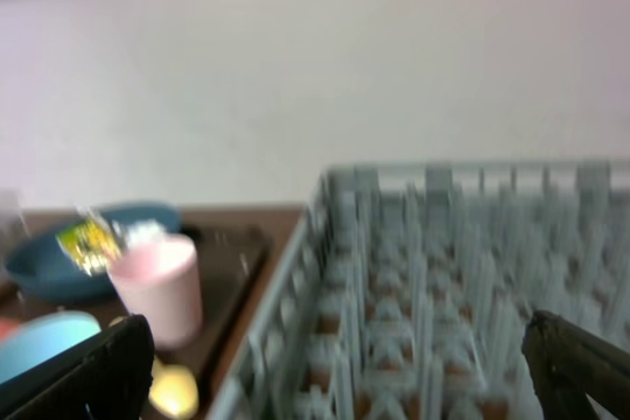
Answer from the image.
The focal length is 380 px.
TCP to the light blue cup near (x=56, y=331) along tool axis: 14.3 centimetres
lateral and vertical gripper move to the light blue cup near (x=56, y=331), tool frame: left: 20.6 centimetres / down: 12.9 centimetres
